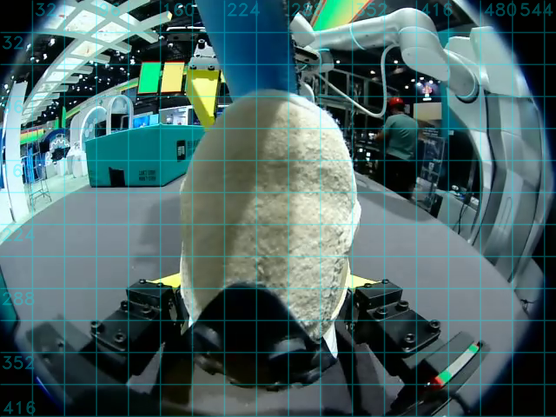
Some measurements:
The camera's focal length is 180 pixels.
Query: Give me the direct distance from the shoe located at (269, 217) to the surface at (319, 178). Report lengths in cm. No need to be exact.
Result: About 2 centimetres apart.
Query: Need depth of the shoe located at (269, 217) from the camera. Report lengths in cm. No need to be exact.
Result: Estimated at 5 centimetres.
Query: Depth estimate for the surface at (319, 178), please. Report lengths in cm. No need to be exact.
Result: It's about 6 centimetres away.
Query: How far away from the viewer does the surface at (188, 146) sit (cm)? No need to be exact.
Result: 47 centimetres or so.
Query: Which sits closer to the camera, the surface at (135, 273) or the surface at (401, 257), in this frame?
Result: The nearer one is the surface at (135, 273).
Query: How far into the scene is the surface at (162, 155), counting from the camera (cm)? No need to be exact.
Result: The surface at (162, 155) sits about 34 centimetres away.
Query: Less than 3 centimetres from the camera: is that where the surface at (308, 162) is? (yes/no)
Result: No.
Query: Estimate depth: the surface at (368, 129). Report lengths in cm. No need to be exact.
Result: It's 224 centimetres away.
